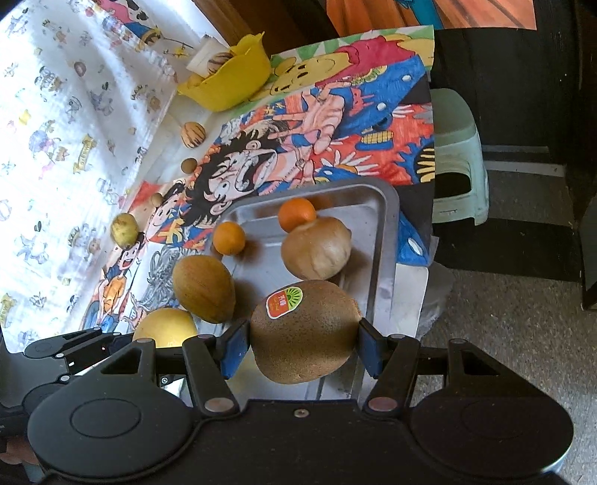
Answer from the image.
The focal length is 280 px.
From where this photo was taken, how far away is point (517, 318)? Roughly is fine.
58 centimetres

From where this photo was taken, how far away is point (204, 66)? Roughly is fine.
41 centimetres

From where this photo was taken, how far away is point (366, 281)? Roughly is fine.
19 centimetres

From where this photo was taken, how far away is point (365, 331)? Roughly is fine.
11 centimetres

